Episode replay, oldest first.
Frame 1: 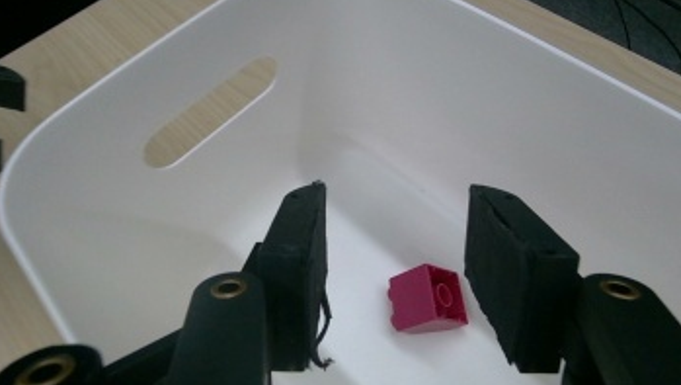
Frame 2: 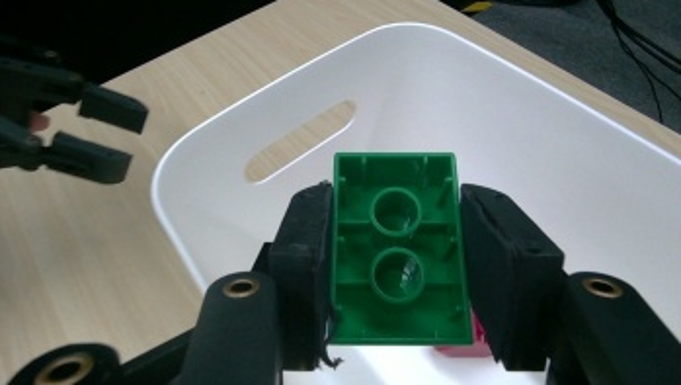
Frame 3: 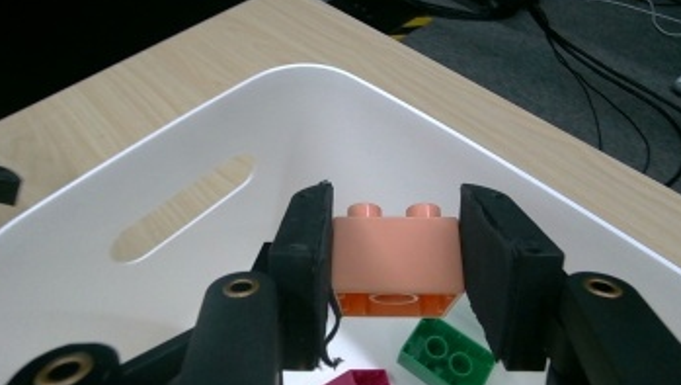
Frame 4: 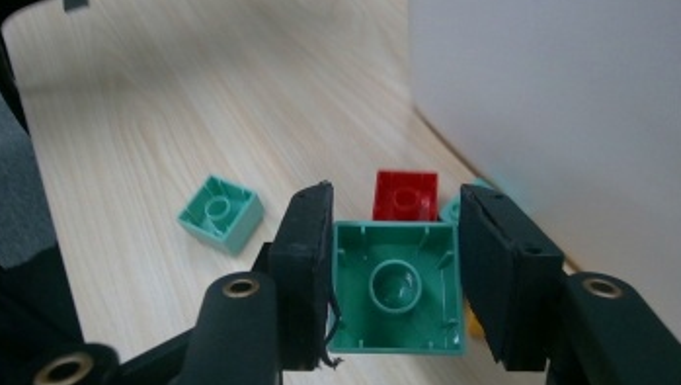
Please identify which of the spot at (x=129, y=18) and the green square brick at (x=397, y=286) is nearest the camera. the green square brick at (x=397, y=286)
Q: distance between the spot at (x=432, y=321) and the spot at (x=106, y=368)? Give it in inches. 2.6 in
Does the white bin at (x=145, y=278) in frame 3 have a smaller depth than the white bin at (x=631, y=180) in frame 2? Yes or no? no
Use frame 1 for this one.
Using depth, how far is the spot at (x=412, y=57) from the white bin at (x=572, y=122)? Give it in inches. 3.3 in
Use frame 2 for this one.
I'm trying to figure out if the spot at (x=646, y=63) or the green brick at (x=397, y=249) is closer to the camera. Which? the green brick at (x=397, y=249)
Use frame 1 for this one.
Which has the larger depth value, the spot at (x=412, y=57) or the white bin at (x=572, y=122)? the spot at (x=412, y=57)
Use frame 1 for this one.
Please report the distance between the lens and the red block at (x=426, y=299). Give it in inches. 9.0 in
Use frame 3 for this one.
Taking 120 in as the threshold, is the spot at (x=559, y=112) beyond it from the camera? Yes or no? no
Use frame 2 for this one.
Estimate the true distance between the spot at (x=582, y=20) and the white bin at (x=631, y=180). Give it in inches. 62.6 in
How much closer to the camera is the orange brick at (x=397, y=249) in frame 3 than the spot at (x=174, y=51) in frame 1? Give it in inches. 3.3 in
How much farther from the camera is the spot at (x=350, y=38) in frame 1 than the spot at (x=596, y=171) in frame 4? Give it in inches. 3.2 in
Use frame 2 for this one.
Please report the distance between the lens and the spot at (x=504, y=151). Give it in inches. 9.9 in
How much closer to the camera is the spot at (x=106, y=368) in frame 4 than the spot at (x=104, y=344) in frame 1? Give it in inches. 3.0 in
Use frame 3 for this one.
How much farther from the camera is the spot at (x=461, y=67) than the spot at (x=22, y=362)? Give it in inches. 49.5 in
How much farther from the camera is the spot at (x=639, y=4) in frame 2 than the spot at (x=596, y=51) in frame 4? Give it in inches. 54.1 in
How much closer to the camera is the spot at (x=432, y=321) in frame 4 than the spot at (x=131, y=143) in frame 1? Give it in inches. 3.8 in
